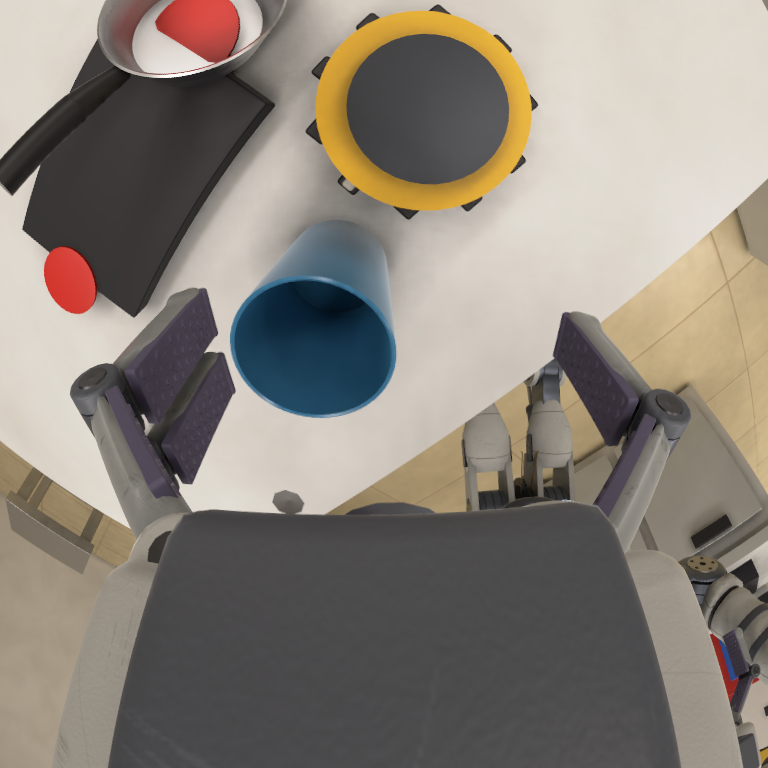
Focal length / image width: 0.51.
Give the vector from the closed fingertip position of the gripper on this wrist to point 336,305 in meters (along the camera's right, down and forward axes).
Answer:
(-0.041, -0.048, 0.186)

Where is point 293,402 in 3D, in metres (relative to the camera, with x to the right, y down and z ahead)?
(-0.055, 0.011, 0.233)

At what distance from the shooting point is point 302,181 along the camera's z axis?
0.859 ft

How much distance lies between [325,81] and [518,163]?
119mm

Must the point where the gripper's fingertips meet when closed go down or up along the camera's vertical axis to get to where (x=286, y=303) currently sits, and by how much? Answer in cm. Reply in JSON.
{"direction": "up", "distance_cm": 4.4}

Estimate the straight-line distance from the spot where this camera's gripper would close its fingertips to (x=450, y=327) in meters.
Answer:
0.218

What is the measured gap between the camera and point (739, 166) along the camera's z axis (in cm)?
21.7

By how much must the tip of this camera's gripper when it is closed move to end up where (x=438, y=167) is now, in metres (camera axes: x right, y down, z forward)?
(0.026, -0.092, 0.042)

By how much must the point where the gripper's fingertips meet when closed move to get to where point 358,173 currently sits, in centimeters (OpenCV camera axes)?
(-1.6, -9.8, 6.0)

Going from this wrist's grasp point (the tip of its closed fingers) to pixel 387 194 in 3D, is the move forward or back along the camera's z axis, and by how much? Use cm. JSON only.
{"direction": "forward", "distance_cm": 6.7}

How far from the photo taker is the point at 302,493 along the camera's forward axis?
19.41 inches

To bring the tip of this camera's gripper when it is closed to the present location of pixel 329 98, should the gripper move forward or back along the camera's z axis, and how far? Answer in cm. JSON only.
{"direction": "forward", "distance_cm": 3.3}

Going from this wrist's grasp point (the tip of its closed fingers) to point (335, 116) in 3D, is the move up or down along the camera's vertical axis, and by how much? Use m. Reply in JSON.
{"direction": "up", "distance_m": 0.124}

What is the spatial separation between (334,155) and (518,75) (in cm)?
11.0

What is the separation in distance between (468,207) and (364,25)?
0.126 metres

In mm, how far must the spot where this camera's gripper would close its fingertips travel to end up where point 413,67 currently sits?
134

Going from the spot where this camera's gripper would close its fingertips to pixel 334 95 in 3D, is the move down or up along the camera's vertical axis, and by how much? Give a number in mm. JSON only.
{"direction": "up", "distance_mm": 133}

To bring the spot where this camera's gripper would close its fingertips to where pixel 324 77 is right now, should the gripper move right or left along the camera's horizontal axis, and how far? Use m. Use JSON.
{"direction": "left", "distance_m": 0.033}

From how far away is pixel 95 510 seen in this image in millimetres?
1328

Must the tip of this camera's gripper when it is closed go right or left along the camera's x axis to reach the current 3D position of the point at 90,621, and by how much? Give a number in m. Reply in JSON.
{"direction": "left", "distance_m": 0.039}
